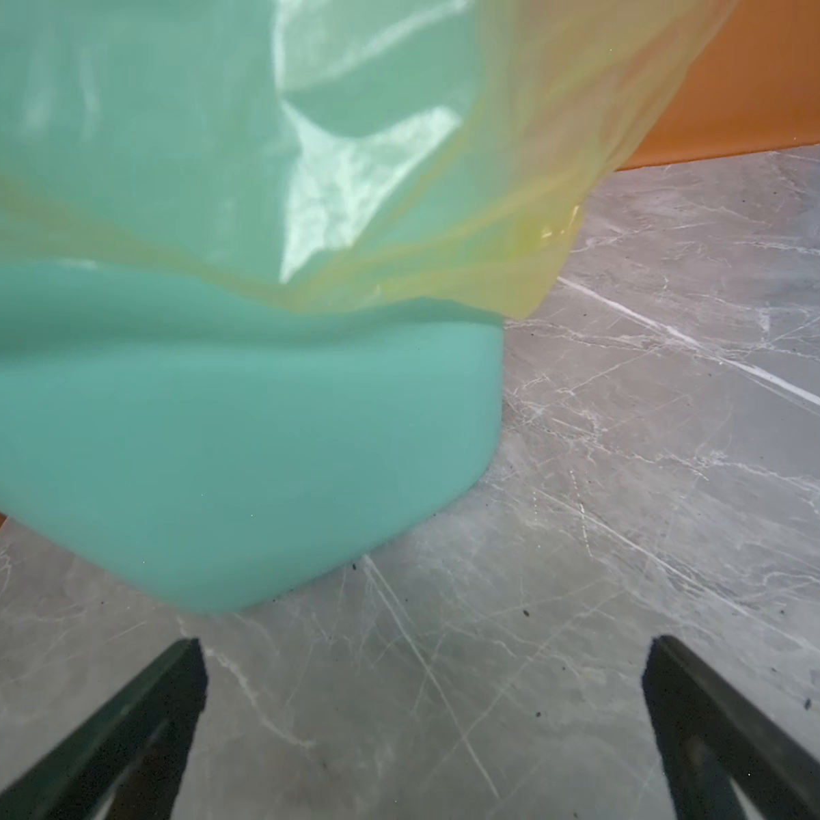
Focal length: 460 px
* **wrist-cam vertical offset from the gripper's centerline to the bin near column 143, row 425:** Up 0.033 metres
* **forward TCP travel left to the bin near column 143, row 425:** 0.036 metres
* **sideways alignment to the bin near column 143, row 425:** Left 0.067 metres
